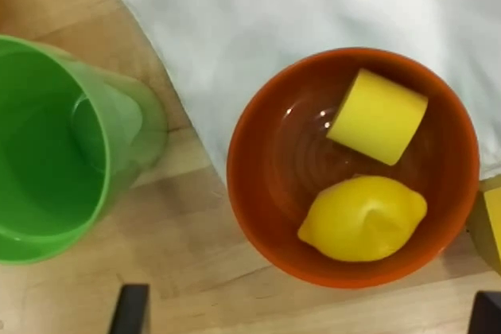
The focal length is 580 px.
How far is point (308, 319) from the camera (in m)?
0.378
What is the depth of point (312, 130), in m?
0.320
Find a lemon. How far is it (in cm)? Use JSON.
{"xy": [363, 219], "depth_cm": 28.5}
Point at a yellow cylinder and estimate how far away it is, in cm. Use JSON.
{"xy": [378, 117], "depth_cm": 27.4}
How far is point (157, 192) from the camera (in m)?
0.372
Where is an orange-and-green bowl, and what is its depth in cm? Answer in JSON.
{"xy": [280, 153], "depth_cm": 32.6}
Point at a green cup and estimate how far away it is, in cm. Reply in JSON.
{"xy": [21, 153], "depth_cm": 30.5}
